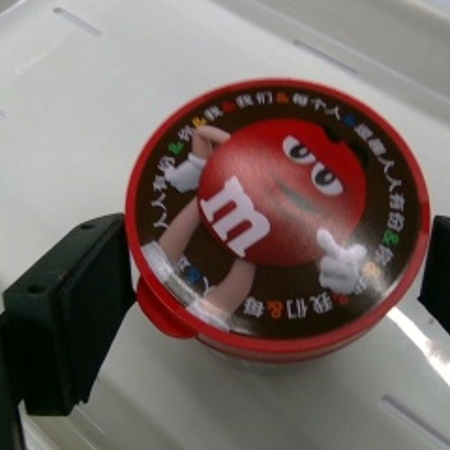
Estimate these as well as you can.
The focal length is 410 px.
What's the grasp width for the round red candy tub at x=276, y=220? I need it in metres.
0.061m
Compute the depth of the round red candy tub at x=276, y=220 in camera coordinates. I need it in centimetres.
8.2cm
